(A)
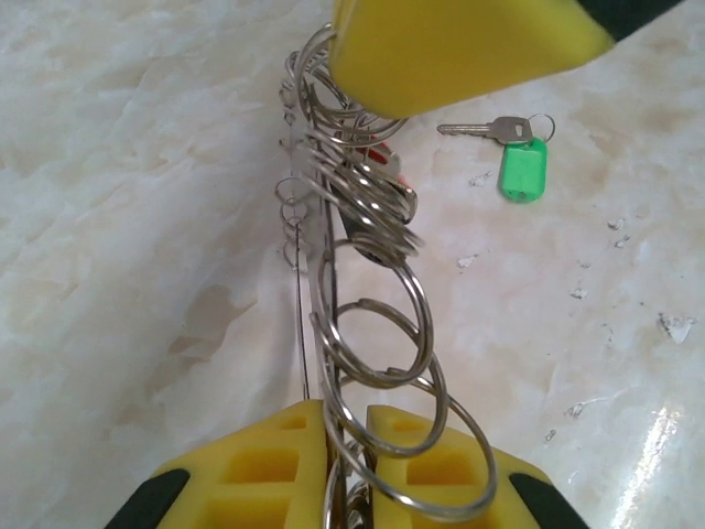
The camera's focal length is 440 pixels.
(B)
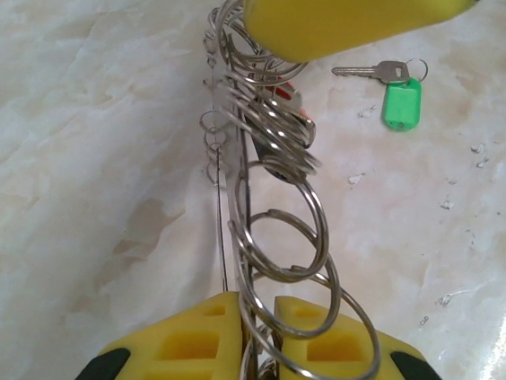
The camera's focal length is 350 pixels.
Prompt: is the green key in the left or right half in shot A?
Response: right

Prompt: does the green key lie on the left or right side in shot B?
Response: right

